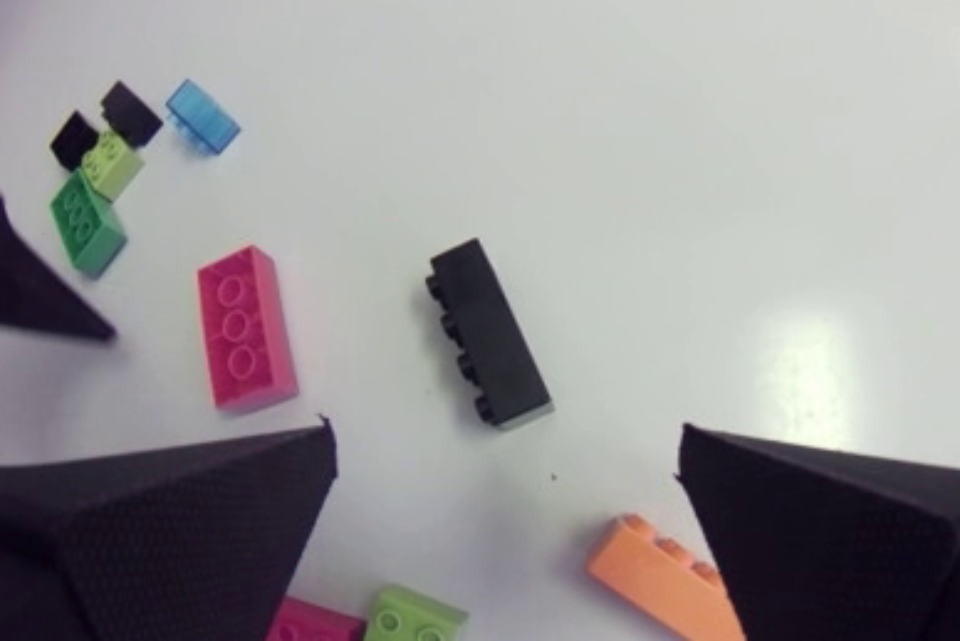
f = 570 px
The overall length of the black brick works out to 6.4 cm.
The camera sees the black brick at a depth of 18.7 cm.
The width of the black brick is 2.1 cm.
